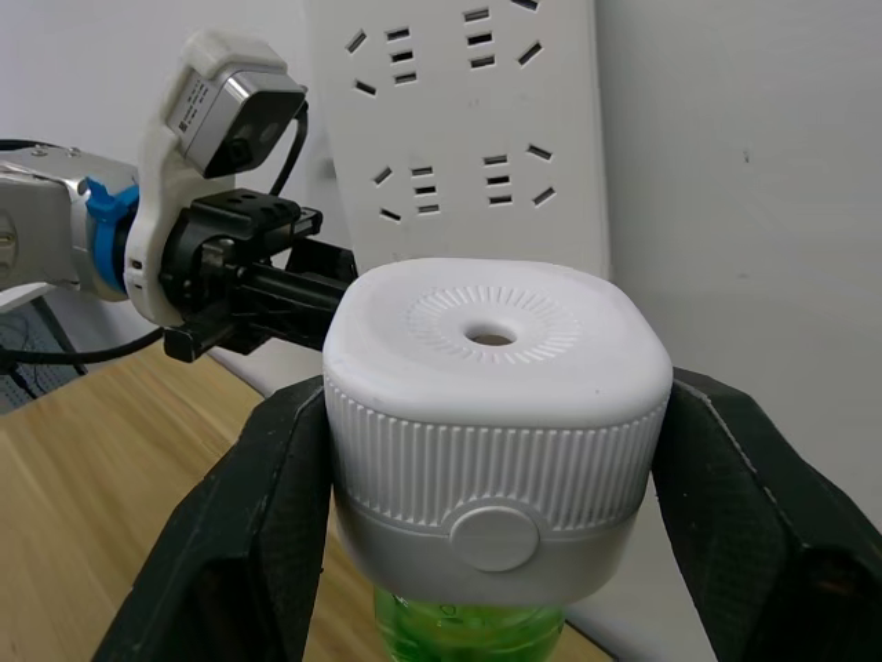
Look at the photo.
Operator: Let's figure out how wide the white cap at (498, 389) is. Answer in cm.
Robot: about 4.9 cm
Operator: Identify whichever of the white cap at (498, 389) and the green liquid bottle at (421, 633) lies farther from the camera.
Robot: the green liquid bottle
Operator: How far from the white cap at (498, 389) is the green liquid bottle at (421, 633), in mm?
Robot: about 53 mm
